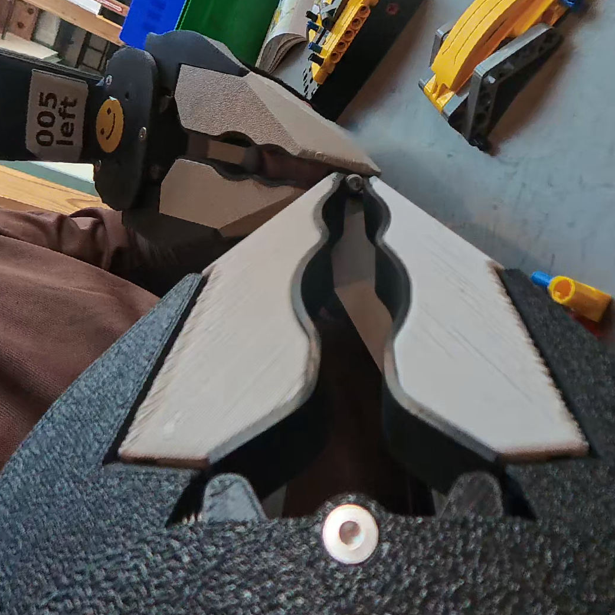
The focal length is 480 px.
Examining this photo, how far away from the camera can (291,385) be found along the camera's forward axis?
76 mm

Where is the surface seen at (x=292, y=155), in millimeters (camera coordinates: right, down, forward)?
(-4, -52, 155)

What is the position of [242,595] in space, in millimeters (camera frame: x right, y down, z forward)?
(-6, 28, 53)

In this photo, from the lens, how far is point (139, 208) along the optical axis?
8.64 inches

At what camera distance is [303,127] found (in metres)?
0.153

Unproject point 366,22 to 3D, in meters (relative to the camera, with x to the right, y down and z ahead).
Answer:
(0.036, -0.170, 0.257)

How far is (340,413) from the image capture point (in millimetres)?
302

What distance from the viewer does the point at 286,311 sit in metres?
0.088

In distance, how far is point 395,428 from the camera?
78 millimetres

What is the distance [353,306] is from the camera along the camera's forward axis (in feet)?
0.777

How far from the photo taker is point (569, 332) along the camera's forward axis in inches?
3.16

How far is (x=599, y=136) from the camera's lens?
5.18 inches
